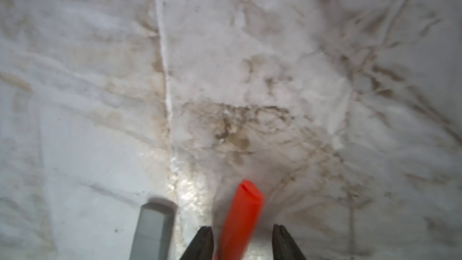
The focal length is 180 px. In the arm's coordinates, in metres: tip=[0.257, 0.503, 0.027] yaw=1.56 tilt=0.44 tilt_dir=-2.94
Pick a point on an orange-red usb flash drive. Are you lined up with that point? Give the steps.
Orange-red usb flash drive: pixel (247, 204)
Going straight down, the gripper lands at: (244, 235)
Error right in the image: about 0.002 m
Error up in the image: about 0.017 m
Image right, in the arm's axes = (cos(yaw), sin(yaw)) = (cos(1.56), sin(1.56)) = (0.011, 1.000)
Image up, in the arm's axes = (-sin(yaw), cos(yaw)) = (-1.000, 0.011)
Move = error right * image right + error up * image up = 0.002 * (0.011, 1.000) + 0.017 * (-1.000, 0.011) = (-0.017, 0.002) m
Goal = tip + move = (0.257, 0.503) + (-0.017, 0.002) = (0.240, 0.505) m
Distance to move = sqrt((-0.017)^2 + 0.002^2) = 0.017 m
Lined up (within 0.02 m)? 0.017 < 0.02, so yes
